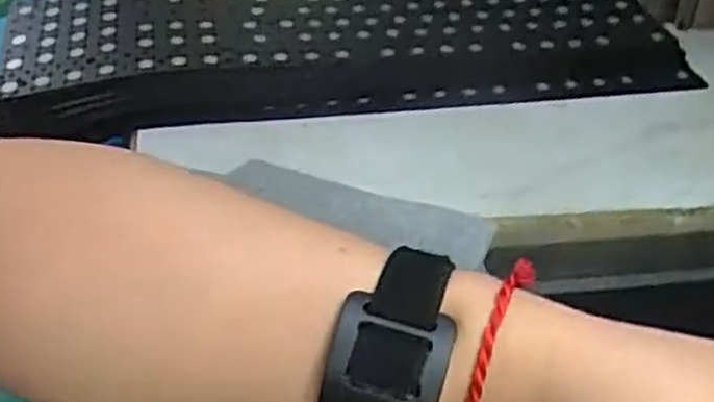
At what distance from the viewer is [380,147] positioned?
0.465m

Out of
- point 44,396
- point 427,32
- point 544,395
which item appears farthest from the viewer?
point 427,32

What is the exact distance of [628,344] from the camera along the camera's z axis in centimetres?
24.9

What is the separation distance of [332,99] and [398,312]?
0.258 m

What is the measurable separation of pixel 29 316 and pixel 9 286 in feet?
0.040

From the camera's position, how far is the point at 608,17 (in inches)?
22.83

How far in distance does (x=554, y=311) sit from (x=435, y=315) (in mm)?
37

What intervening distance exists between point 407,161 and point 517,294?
0.640ft

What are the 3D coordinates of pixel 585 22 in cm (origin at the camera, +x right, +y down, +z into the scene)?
(15.8, -12.4, 57.7)

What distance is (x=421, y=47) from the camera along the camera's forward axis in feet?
1.755

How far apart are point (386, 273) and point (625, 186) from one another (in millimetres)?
237

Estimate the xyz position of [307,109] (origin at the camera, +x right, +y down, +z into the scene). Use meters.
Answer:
(-0.029, -0.054, 0.489)

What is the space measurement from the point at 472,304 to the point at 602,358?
0.041 meters

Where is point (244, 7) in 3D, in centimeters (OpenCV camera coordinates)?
(-7.6, -13.0, 55.0)

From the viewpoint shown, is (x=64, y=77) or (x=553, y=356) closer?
(x=553, y=356)

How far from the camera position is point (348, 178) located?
0.434m

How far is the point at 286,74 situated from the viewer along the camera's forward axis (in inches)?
19.80

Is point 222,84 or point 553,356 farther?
point 222,84

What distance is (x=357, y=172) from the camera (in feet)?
1.442

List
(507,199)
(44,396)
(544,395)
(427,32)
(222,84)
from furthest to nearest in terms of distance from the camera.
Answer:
(427,32)
(222,84)
(507,199)
(44,396)
(544,395)

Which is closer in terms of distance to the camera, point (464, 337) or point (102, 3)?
point (464, 337)

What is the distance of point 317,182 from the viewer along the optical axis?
0.427 metres

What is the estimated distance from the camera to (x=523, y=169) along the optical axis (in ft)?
1.505
